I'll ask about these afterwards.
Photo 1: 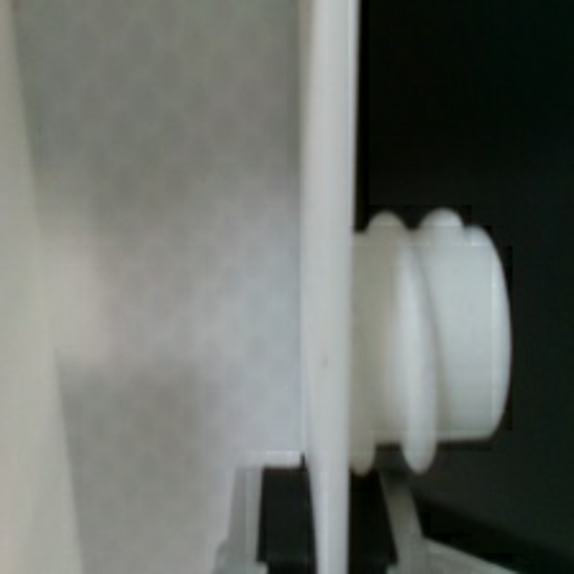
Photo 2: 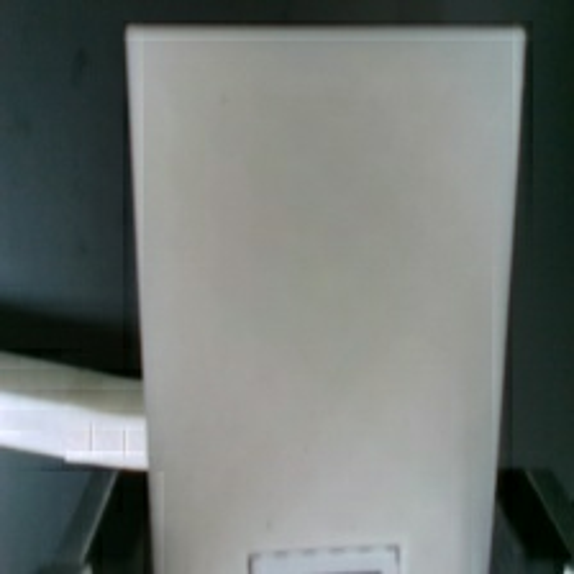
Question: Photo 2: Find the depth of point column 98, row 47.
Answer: 23.8 centimeters.

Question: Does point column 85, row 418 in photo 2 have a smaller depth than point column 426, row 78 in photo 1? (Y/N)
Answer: N.

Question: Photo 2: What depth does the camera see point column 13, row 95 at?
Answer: 23.9 centimeters.

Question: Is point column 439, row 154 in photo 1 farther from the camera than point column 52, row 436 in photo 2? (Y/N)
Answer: N.

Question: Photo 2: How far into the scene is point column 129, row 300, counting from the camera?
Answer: 26.5 centimeters.

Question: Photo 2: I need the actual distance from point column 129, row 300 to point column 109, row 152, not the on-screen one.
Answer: 5.4 centimeters.

